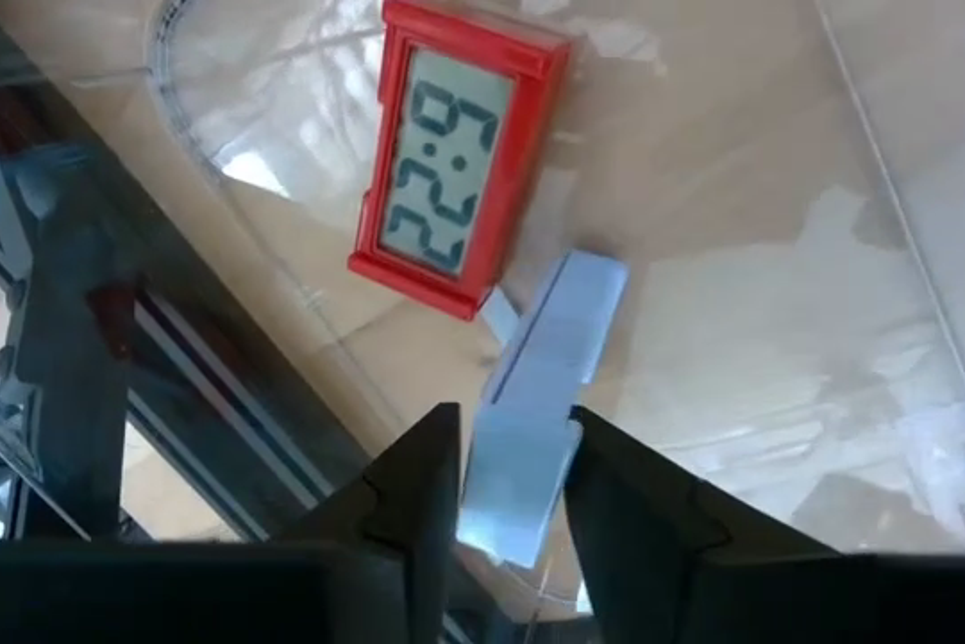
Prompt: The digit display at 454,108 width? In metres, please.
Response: ~0.021 m

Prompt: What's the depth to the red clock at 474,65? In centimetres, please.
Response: ~11.3 cm

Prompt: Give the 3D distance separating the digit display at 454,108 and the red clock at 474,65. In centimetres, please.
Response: ~0.9 cm

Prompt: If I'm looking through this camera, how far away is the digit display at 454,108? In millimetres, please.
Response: ~119 mm

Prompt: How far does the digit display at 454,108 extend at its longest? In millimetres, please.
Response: ~46 mm

